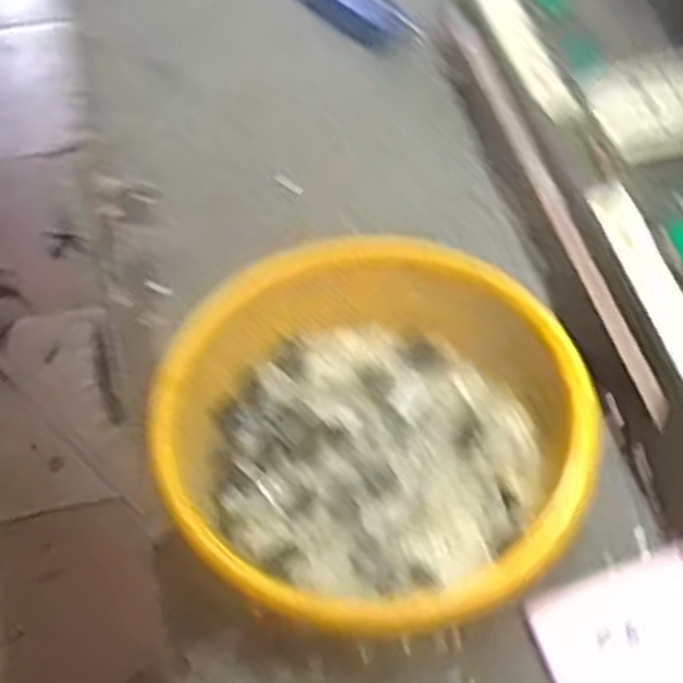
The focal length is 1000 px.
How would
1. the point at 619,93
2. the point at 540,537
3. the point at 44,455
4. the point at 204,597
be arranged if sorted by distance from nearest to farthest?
the point at 540,537, the point at 204,597, the point at 619,93, the point at 44,455

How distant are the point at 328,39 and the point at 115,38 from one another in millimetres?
169

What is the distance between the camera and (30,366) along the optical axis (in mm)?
1709

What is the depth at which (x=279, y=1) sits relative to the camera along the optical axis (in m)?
0.804

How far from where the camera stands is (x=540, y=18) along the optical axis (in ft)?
2.389

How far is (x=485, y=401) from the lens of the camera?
23.58 inches

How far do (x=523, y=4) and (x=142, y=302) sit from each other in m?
0.338

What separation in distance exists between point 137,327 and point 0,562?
37.73 inches

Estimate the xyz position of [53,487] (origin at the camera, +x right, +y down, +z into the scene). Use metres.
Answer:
(-0.478, 0.244, 1.658)

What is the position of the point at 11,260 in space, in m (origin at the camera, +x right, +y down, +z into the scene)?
(-0.584, -0.139, 1.805)

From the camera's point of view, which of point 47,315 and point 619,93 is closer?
point 619,93

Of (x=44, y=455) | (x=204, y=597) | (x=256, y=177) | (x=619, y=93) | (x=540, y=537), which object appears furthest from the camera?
(x=44, y=455)

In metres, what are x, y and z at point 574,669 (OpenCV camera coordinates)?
(0.126, 0.177, 0.521)

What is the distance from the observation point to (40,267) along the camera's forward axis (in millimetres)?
1801

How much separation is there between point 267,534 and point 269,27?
16.89 inches

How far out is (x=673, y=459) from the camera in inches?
22.00

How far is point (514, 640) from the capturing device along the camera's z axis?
0.529 metres

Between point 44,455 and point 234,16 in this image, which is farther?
point 44,455

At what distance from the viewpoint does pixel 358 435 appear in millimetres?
585

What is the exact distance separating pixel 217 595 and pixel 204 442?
0.280 ft

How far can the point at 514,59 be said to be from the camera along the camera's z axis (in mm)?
671

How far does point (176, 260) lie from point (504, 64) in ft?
0.839

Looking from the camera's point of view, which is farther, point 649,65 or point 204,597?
point 649,65
